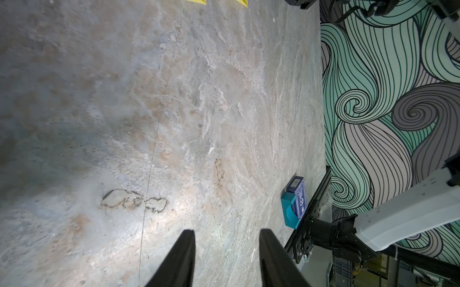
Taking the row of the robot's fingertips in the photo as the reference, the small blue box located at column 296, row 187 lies above it.
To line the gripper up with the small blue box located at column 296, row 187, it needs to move 16 centimeters right.
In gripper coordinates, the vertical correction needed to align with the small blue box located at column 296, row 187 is 16 centimeters down.
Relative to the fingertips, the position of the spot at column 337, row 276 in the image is lower.
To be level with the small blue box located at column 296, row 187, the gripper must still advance 23 centimeters.
